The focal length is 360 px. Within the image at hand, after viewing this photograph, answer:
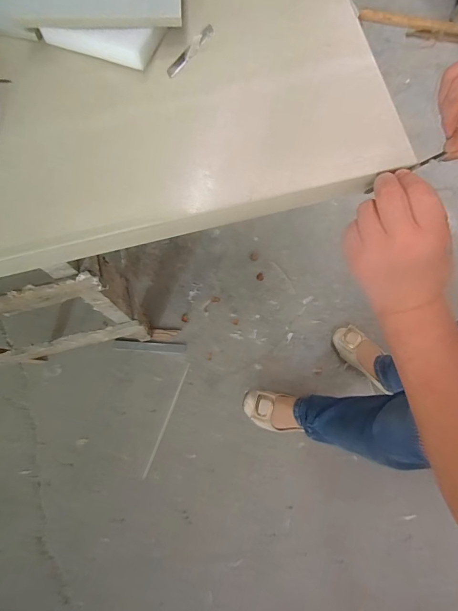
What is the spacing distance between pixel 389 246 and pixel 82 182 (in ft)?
0.891

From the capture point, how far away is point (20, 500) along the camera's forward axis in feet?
3.165

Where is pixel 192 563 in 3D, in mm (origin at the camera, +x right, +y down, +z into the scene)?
(-92, 659, 919)

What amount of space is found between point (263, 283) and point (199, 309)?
8.33 inches

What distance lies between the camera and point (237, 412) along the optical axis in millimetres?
1015

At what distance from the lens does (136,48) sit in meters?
0.328

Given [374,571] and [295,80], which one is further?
[374,571]

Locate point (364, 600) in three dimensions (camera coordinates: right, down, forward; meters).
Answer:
(0.349, 0.761, 0.928)

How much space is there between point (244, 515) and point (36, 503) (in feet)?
1.817

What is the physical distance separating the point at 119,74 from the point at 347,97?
0.215 m

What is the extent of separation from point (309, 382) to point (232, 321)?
11.20 inches

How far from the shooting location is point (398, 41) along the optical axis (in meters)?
1.231

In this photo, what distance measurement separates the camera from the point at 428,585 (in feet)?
3.073

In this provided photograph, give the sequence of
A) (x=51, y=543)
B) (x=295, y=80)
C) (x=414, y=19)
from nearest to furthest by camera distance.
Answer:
(x=295, y=80) → (x=51, y=543) → (x=414, y=19)

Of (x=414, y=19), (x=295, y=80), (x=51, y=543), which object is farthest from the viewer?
(x=414, y=19)

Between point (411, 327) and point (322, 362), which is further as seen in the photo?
point (322, 362)

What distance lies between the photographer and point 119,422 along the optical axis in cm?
100.5

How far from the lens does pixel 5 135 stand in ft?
1.073

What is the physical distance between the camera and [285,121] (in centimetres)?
32.9

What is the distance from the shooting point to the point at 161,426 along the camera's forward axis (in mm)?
1008

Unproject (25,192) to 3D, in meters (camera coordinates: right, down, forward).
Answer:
(-0.179, -0.100, 0.316)

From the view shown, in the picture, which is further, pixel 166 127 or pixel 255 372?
pixel 255 372

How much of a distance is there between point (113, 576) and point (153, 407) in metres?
0.422
